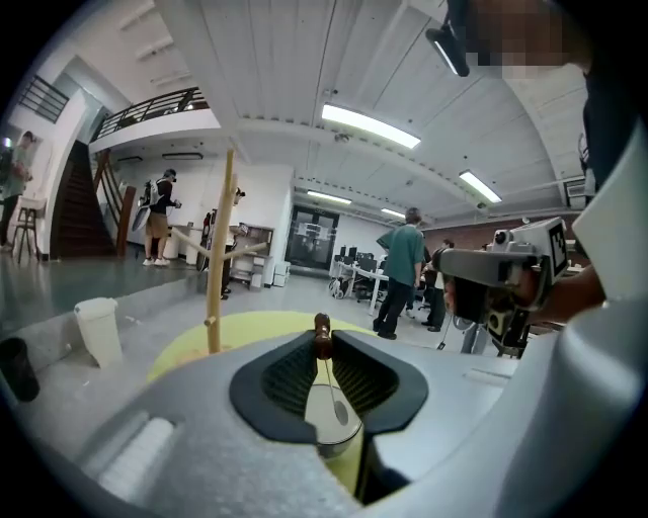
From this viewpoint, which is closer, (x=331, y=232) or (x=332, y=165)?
(x=332, y=165)

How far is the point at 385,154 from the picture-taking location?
2.359 metres

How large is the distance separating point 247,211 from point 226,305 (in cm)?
223.7

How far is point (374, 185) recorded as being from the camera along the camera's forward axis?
12.820 feet

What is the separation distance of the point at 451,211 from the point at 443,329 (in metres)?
3.809

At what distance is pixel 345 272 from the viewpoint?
16.612ft

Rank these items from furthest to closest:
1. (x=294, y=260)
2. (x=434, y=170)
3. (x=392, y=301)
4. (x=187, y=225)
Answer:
(x=294, y=260)
(x=187, y=225)
(x=434, y=170)
(x=392, y=301)

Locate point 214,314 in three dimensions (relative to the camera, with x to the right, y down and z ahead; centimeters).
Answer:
(-16.3, 8.4, 19.1)

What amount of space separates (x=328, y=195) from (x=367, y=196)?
1408mm

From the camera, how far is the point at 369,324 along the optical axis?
8.258ft

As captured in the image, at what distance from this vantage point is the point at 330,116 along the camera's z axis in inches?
56.31

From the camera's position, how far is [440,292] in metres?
2.467

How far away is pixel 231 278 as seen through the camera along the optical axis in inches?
126.78

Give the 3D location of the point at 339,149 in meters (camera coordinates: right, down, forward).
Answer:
(0.300, -2.136, 2.627)

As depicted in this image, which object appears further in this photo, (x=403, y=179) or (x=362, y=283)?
(x=362, y=283)

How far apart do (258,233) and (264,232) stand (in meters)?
0.142

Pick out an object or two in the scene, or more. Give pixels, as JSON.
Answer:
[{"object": "brown-tipped metal spoon handle", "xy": [321, 329]}]

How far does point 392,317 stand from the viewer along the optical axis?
6.656 feet
